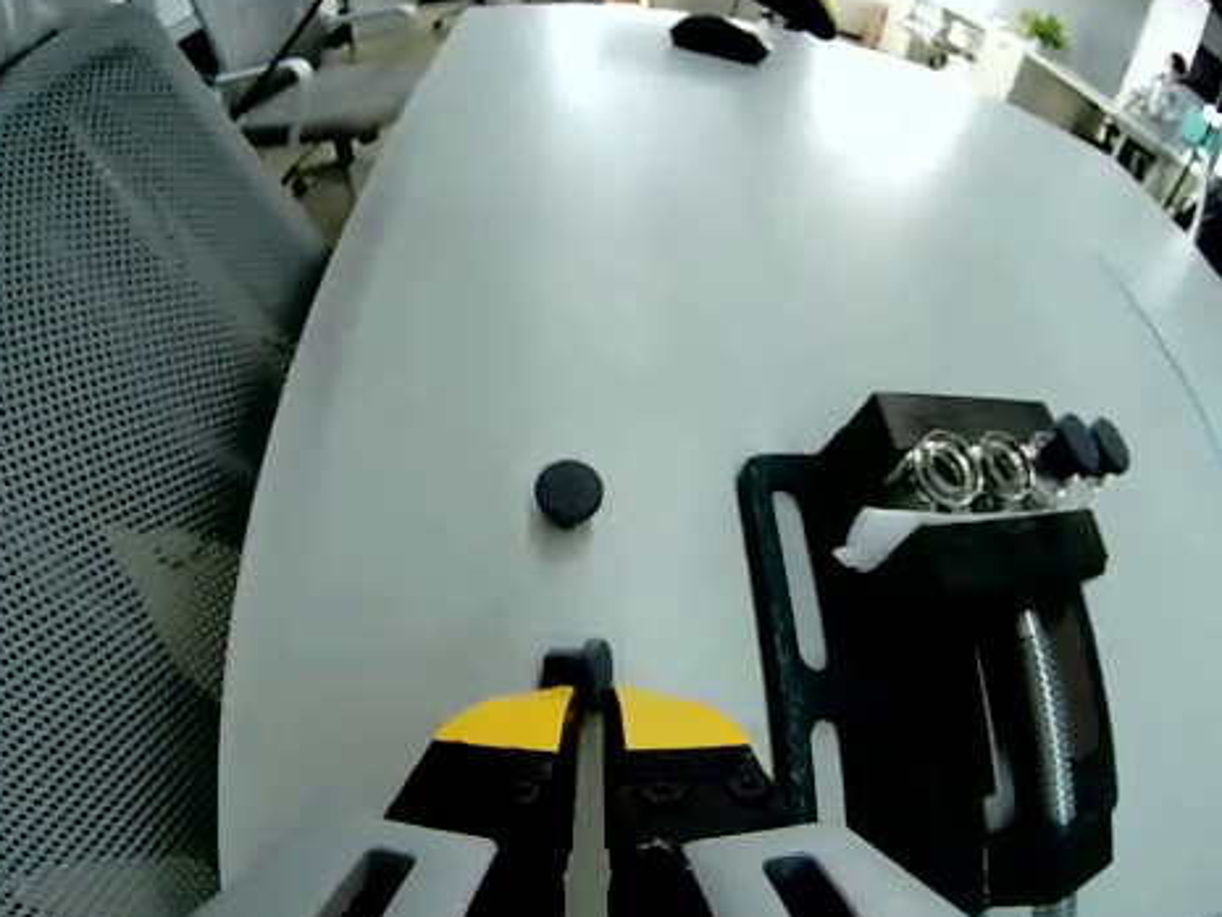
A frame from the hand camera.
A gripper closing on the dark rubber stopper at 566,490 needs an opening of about 1.8 centimeters.
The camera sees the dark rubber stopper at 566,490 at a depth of 15.1 centimeters.
